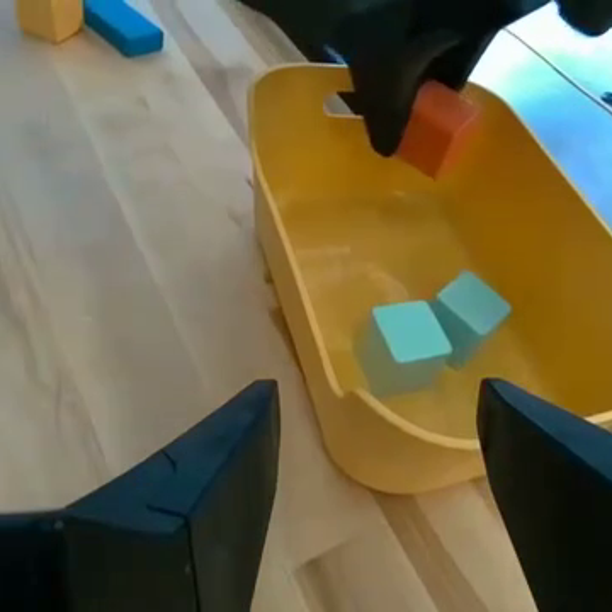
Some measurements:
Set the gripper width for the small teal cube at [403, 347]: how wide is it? About 0.040 metres
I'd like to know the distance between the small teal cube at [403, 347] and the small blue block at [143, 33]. About 0.298 metres
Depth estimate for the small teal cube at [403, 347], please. About 0.240 metres
